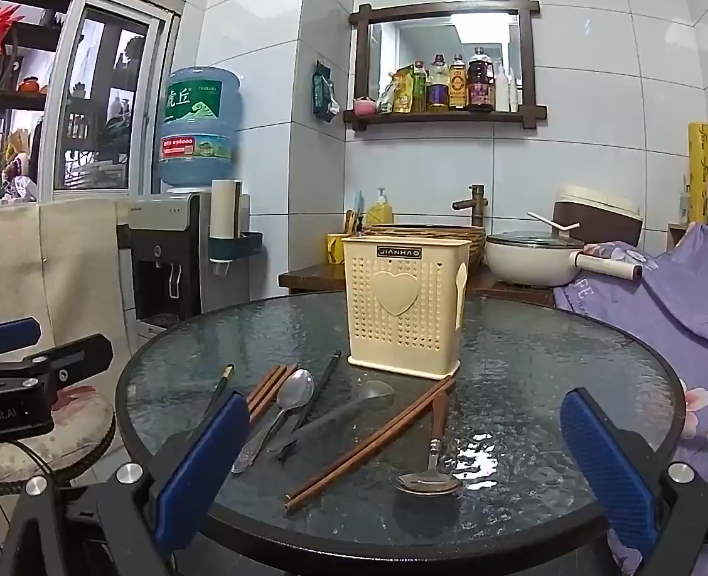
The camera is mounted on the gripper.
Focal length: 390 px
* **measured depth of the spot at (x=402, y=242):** 41.5 cm.
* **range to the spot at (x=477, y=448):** 28.9 cm.
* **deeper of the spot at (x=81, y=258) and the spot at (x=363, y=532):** The spot at (x=81, y=258).
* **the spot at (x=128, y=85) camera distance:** 108.7 cm.
